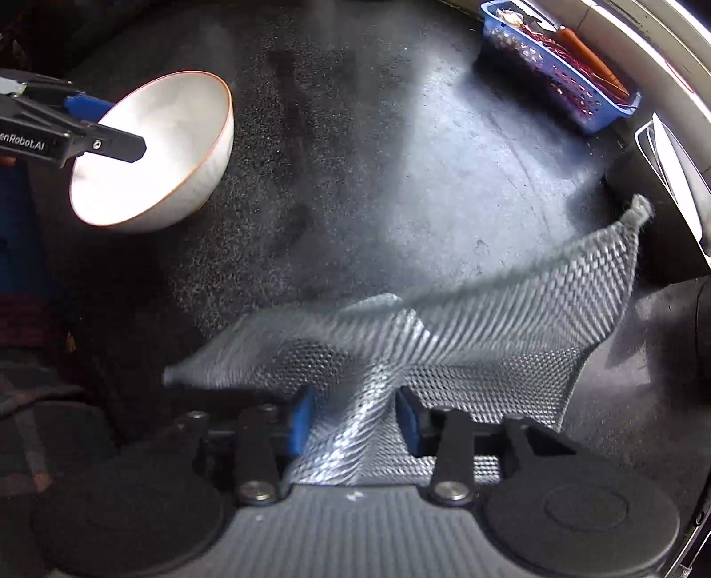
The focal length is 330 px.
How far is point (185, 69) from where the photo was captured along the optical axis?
0.226 m

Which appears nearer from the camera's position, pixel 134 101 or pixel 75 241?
pixel 134 101

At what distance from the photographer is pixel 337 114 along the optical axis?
0.206 meters

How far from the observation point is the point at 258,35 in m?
0.235

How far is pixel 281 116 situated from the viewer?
206 mm

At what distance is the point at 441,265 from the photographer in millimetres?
181

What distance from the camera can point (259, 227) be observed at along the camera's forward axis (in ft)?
0.613

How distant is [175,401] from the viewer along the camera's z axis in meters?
0.167

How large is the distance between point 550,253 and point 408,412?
0.471 feet

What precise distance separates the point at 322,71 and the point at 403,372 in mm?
238

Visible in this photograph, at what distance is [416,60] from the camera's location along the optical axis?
0.735ft

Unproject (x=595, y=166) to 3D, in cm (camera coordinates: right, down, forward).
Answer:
(20.8, -12.4, 20.5)

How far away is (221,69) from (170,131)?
0.111 m

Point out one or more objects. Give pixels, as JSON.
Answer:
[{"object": "mesh cloth", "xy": [444, 338]}]

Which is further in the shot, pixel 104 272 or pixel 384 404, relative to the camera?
pixel 104 272

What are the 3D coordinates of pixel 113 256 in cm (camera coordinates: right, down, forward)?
(-16.3, -3.9, 18.5)

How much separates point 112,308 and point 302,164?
156 millimetres

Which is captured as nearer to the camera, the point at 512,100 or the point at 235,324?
the point at 235,324
